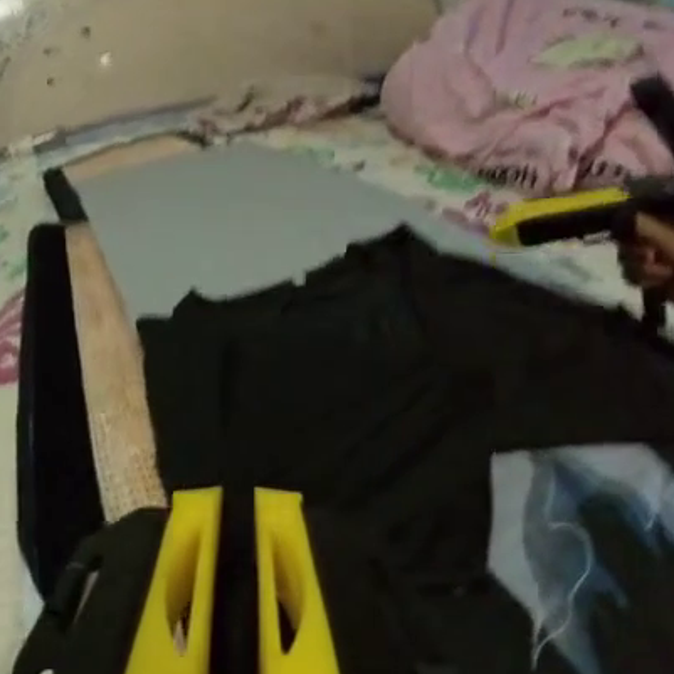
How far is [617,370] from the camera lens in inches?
15.91

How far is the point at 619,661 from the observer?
0.19m

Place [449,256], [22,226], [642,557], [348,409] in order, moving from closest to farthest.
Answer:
[642,557] < [348,409] < [449,256] < [22,226]

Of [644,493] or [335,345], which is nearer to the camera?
[644,493]

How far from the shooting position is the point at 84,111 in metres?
1.58

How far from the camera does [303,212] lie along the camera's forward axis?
0.72 metres

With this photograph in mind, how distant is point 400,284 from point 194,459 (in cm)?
28.8

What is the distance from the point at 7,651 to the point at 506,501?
1.026 feet

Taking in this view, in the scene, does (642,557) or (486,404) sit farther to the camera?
(486,404)

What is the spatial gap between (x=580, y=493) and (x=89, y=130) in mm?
1871

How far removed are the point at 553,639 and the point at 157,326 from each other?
1.268ft

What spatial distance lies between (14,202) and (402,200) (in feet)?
2.90

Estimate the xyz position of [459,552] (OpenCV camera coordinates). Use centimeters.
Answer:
(7.4, 11.6, 24.8)

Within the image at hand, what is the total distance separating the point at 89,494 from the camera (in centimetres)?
26.7

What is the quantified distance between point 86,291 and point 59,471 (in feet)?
0.98

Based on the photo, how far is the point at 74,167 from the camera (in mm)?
1196

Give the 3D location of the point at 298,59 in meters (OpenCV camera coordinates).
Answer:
(-0.101, -1.144, 1.839)

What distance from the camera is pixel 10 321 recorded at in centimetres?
45.0

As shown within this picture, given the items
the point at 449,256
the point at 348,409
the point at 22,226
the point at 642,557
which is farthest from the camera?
the point at 22,226

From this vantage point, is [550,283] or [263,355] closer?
[263,355]

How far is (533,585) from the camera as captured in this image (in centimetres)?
23.0

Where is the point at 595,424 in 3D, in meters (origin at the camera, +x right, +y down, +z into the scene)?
(0.202, 0.054, 0.342)

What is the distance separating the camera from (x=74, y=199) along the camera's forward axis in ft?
2.96
